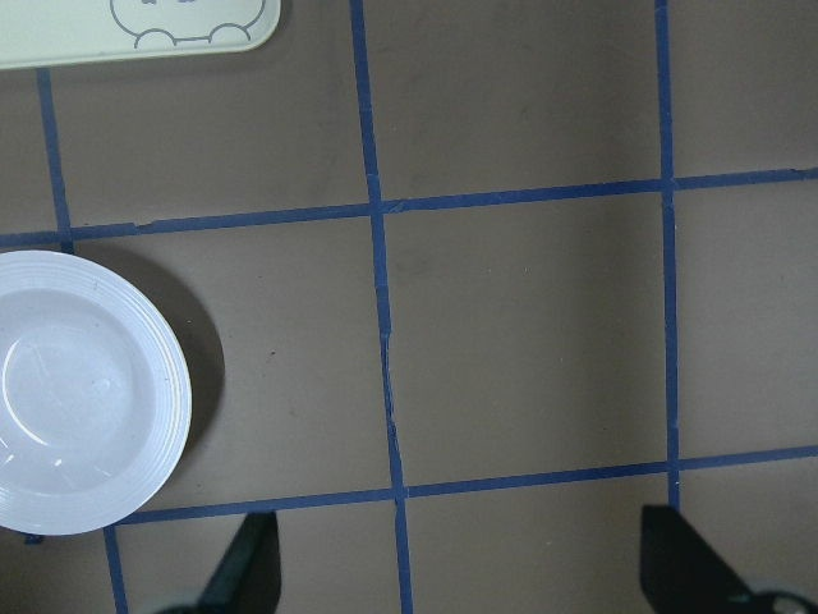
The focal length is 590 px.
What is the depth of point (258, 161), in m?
0.467
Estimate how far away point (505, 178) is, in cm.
47.8
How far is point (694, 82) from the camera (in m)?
0.476
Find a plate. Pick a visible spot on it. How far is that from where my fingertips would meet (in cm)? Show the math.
Where the fingertips would meet: at (455, 521), depth ≈ 16.0 cm
Plate: at (77, 390), depth ≈ 47.7 cm
Ahead = object depth - fingertip depth = 47.7 - 16.0 = 31.7 cm
Right of the fingertips ≈ -28.1 cm
Down from the fingertips ≈ 1.0 cm
Distance = sqrt(ahead^2 + right^2 + down^2) = sqrt(31.7^2 + (-28.1)^2 + 1.0^2) = 42.4 cm
